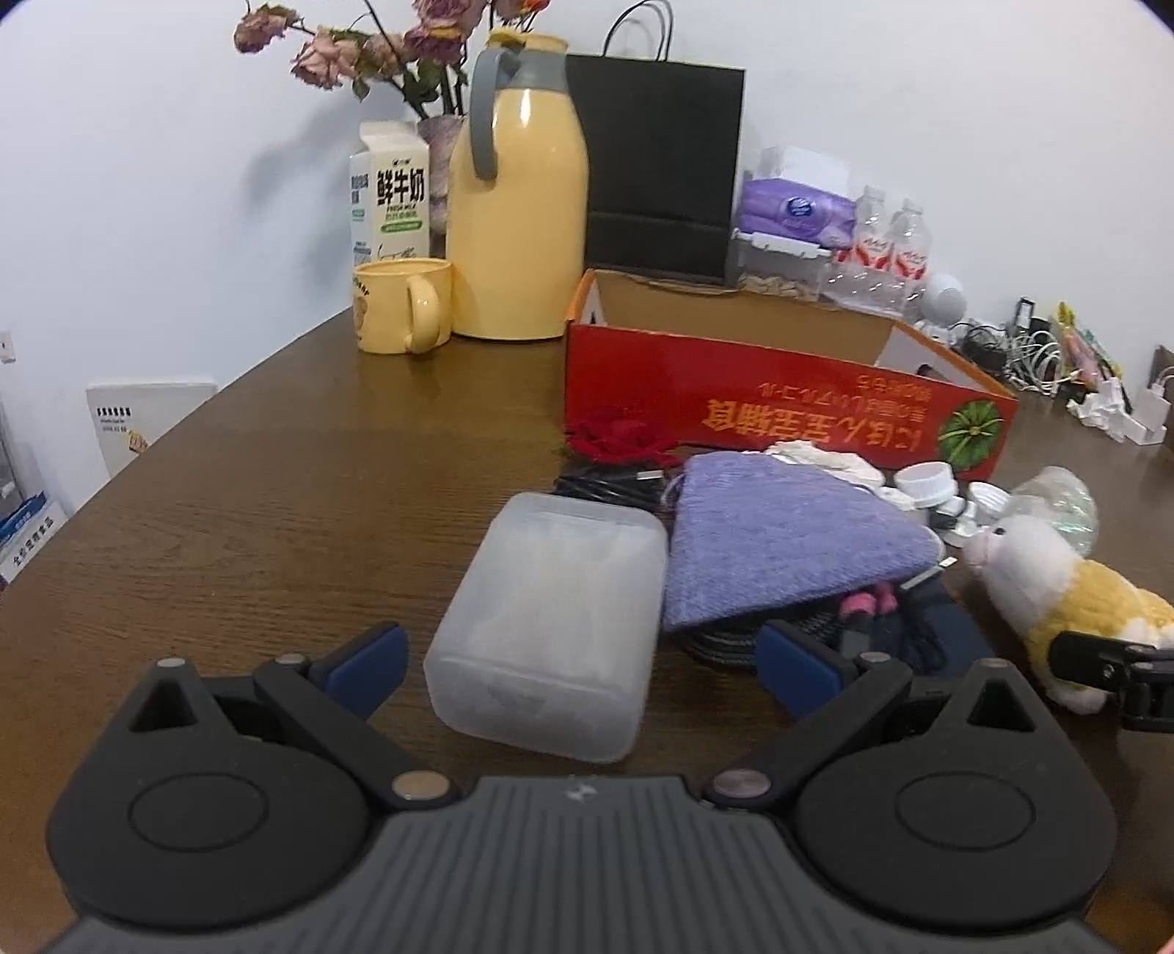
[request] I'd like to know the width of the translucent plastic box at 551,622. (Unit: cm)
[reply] Around 6.4 centimetres.
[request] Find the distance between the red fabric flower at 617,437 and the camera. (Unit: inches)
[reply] Around 11.4 inches.
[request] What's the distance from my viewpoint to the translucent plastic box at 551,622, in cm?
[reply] Around 15.7 centimetres.
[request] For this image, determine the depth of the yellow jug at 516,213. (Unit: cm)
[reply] Around 45.4 centimetres.
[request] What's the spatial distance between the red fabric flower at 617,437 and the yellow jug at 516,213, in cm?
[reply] Around 28.8 centimetres.
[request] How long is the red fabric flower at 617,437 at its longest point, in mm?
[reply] Around 55 millimetres.
